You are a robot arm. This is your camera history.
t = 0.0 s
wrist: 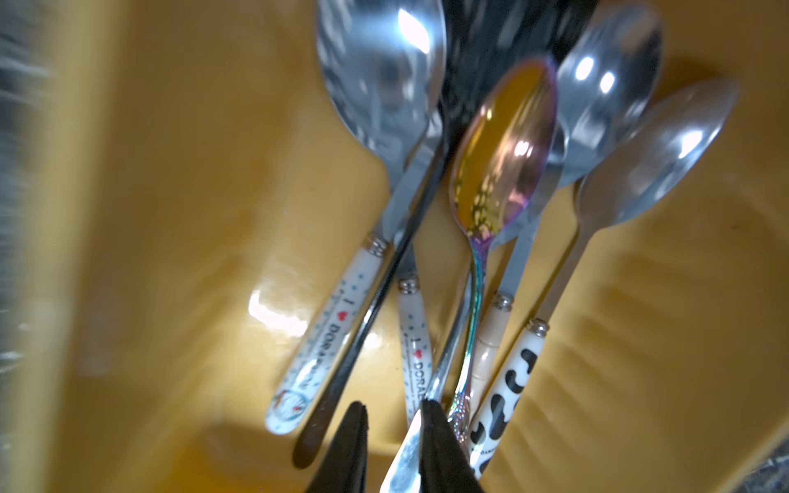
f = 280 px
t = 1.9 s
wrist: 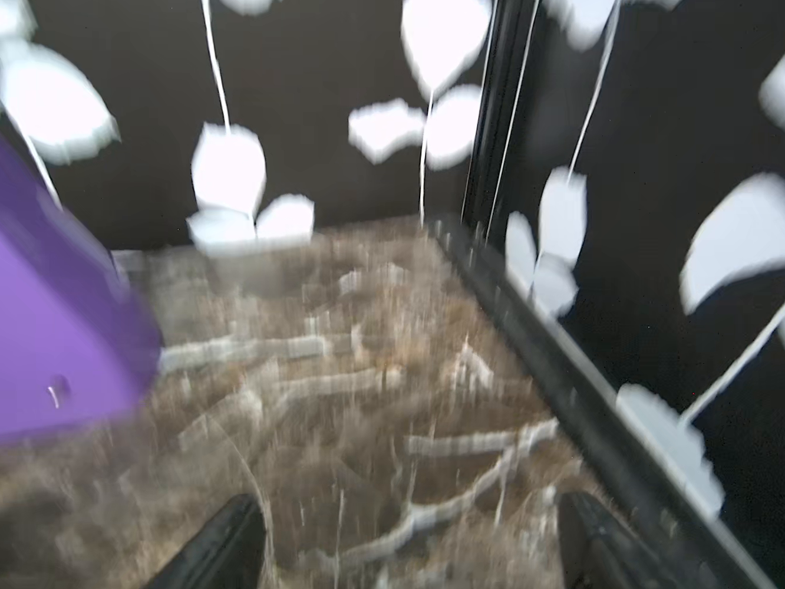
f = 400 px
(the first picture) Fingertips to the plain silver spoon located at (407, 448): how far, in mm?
43 millimeters
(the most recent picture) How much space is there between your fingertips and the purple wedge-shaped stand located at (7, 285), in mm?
258 millimeters
